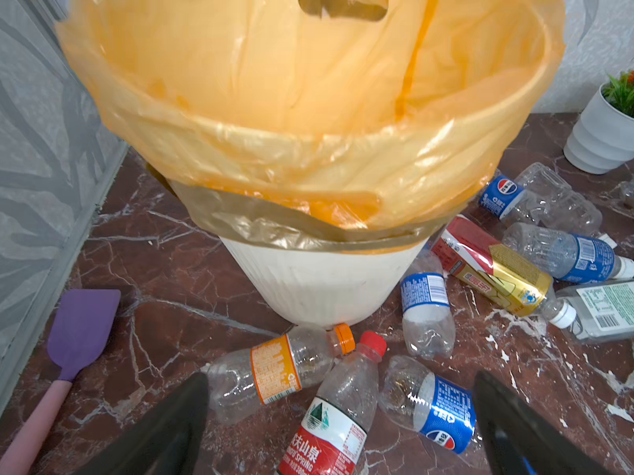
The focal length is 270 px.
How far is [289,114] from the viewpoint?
340mm

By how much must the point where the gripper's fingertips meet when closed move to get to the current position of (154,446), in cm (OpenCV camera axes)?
(-5.0, 0.1, -2.0)

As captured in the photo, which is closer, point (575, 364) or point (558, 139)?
point (575, 364)

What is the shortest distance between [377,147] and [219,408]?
0.28 m

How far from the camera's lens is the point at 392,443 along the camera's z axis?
0.29 meters

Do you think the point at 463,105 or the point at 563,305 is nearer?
the point at 463,105

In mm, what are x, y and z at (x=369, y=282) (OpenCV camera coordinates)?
(45, 35, 220)

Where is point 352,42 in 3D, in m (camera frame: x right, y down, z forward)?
(0.040, -0.196, 0.283)

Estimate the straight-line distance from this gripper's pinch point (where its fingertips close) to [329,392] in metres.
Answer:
0.20

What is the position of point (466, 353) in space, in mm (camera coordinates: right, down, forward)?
(196, 141, 331)

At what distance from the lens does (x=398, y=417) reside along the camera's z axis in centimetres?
26.5

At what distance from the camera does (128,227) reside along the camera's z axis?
451mm

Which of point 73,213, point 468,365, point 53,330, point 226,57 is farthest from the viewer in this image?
point 73,213

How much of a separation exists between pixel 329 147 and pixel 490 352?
1.207 ft

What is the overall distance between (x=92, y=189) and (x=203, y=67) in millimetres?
457

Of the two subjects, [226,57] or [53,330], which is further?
[53,330]

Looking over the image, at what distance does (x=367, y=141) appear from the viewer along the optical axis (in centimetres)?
8.9

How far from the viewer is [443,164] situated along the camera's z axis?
0.338 ft

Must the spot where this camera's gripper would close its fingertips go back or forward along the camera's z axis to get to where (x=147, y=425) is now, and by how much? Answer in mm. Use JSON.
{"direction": "back", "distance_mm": 20}

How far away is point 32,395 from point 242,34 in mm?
438

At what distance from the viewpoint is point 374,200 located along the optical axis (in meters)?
0.11

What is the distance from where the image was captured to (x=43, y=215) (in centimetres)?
46.9

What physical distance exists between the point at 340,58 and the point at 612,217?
0.54 m

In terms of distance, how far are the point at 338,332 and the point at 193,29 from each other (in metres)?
0.31

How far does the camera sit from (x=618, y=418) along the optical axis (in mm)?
285

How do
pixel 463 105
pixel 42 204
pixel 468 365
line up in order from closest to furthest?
pixel 463 105
pixel 468 365
pixel 42 204

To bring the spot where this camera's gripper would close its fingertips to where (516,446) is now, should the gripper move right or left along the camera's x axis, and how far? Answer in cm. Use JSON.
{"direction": "right", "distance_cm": 4.7}
